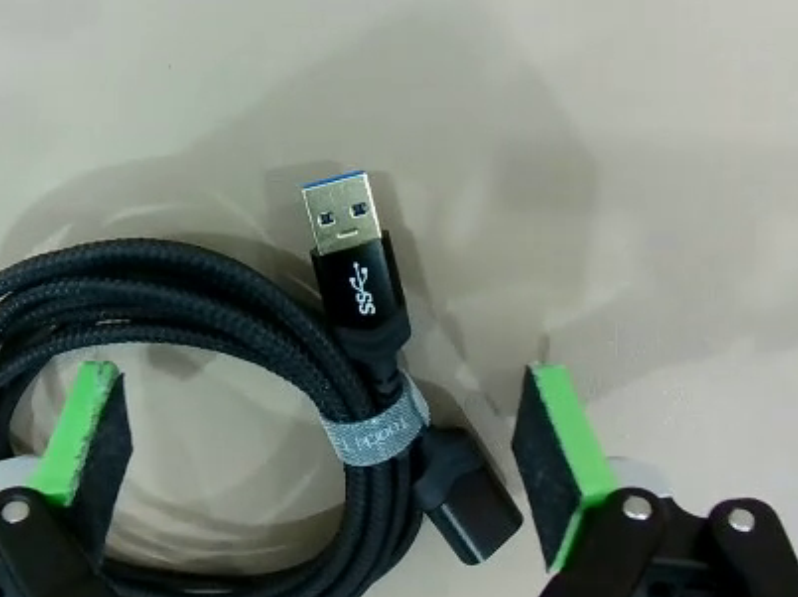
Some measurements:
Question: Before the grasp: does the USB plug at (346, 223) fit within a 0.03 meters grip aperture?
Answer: yep

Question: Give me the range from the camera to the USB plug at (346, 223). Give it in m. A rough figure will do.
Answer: approx. 0.13 meters

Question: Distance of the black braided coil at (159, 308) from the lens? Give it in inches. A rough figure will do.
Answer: approx. 5 inches

